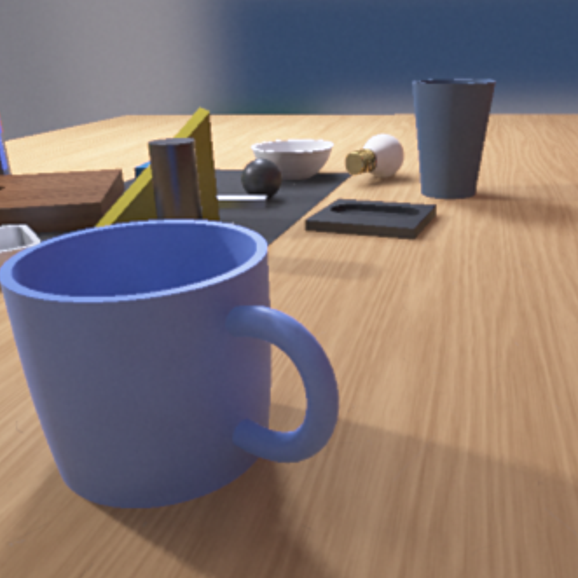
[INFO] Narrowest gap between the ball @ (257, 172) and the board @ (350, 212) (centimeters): 7
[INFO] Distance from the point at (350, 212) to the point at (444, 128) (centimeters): 12
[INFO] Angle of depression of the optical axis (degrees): 21
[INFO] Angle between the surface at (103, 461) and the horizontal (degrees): 84
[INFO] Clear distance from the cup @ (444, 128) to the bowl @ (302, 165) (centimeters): 11
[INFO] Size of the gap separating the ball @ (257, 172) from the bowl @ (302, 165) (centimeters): 5
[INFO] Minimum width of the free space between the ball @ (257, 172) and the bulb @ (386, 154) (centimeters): 8
